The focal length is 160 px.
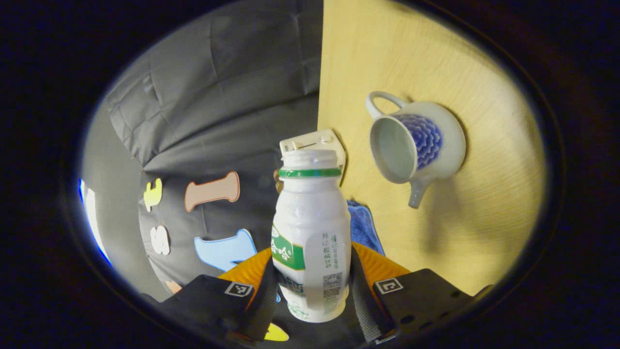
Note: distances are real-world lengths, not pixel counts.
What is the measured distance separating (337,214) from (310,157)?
4.3 centimetres

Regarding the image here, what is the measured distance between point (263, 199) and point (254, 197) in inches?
1.52

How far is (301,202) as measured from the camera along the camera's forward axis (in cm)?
8.9

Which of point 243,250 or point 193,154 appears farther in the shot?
point 193,154

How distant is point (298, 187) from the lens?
9.1cm

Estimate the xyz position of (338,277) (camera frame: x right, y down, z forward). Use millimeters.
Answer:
(19, 80, 87)

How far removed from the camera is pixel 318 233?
0.085 meters

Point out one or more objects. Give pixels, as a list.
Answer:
- white water bottle (312, 228)

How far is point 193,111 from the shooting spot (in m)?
0.485

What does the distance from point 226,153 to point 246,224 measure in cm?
37.4

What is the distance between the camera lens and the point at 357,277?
80 mm

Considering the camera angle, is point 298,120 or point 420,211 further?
point 298,120

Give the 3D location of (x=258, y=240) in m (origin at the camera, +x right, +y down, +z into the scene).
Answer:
(-0.186, 0.254, 0.480)

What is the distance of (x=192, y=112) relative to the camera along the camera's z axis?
0.483 metres

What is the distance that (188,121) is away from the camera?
0.528 m

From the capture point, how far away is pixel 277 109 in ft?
2.076

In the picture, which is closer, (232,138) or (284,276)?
(284,276)

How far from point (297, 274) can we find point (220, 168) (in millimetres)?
660
